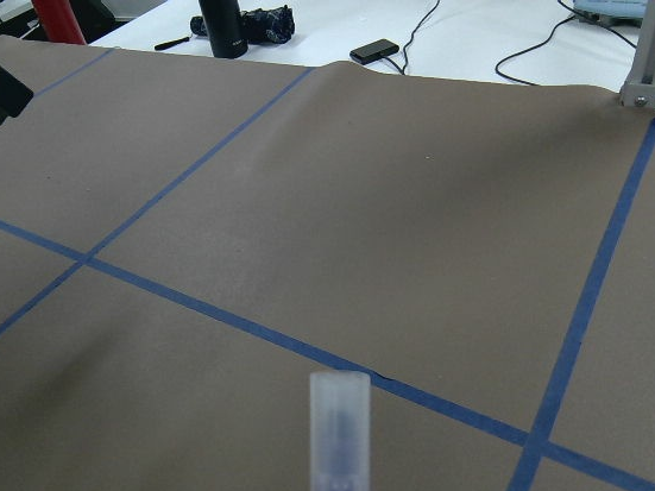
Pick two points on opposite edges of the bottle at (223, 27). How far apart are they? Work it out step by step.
Physical span ≈ 6.3 cm
Opposite edges: (207, 32), (239, 23)
Span in pixels = sqrt((239 - 207)^2 + (32 - 23)^2) = 33 px
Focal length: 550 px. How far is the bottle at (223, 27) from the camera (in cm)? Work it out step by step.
Depth = focal length * physical span / span in pixels = 550 * 6.3 / 33 = 105.0 cm
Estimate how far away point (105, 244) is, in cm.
52.1
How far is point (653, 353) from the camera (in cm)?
33.1
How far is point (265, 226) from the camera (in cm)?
49.3
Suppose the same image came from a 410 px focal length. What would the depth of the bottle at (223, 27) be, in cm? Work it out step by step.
Depth = focal length * physical span / span in pixels = 410 * 6.3 / 33 = 78.3 cm
